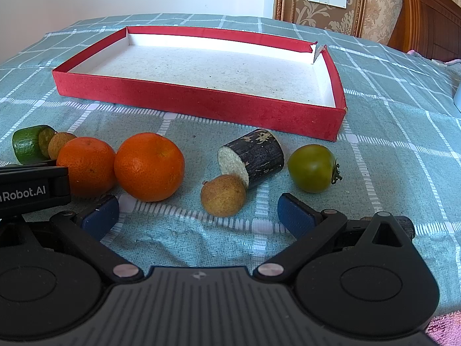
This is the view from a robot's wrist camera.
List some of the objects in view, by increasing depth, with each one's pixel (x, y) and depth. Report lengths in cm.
1. brown longan fruit: [224, 195]; 13.5 cm
2. green tomato: [313, 168]; 14.6 cm
3. black yam piece: [257, 155]; 14.8 cm
4. green cucumber piece: [30, 144]; 16.4 cm
5. red white box lid: [283, 84]; 28.0 cm

